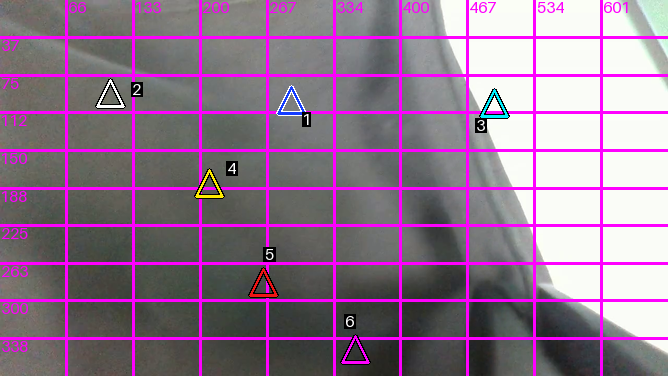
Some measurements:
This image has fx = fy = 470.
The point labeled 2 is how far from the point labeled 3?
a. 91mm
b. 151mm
b
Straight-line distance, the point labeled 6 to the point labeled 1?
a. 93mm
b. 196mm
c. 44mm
a
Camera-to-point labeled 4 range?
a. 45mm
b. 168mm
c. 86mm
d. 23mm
b
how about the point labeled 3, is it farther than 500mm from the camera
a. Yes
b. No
b
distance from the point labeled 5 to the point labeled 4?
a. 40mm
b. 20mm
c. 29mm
a
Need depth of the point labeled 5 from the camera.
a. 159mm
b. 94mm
a
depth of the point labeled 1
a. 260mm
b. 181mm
b
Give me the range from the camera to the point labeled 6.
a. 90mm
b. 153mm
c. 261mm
b
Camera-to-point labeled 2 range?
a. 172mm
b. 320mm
a
